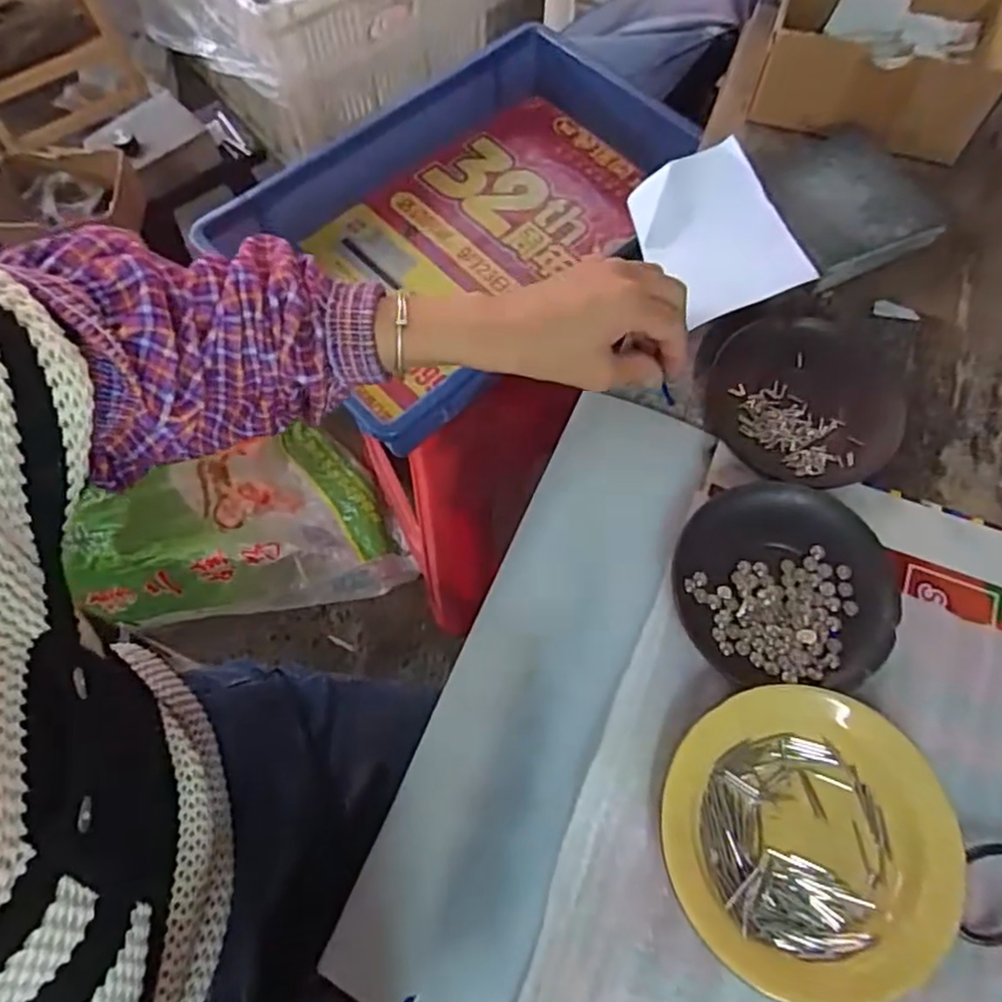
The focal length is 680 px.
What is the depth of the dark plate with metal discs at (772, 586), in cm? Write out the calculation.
Opposite edges: (672, 586), (900, 586)
Physical size ~ 12.6 cm
Size in pixels = 900 - 672 = 228 px
Distance from the camera = focal length * physical size / size in pixels = 680 * 12.6 / 228 = 37.6 cm
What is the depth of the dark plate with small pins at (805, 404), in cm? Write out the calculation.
Opposite edges: (702, 403), (906, 403)
Physical size ~ 12.9 cm
Size in pixels = 906 - 702 = 204 px
Distance from the camera = focal length * physical size / size in pixels = 680 * 12.9 / 204 = 43.0 cm
